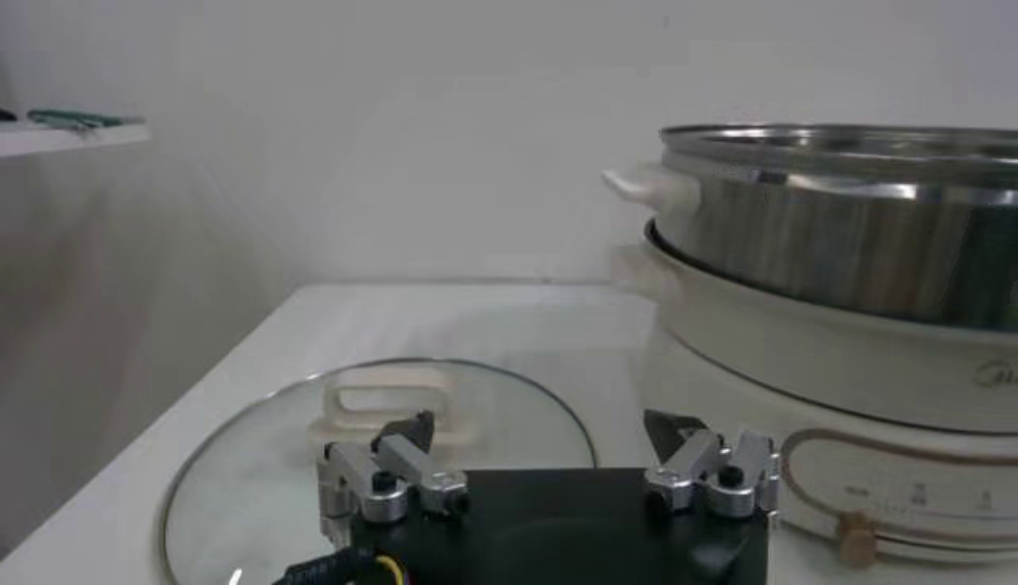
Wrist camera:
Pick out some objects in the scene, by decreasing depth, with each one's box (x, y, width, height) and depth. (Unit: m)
- white wall shelf: [0, 122, 151, 35], 0.485 m
- glass pot lid: [157, 358, 439, 227], 0.331 m
- white electric cooker: [612, 245, 406, 321], 0.307 m
- stainless steel steamer pot: [604, 124, 414, 207], 0.229 m

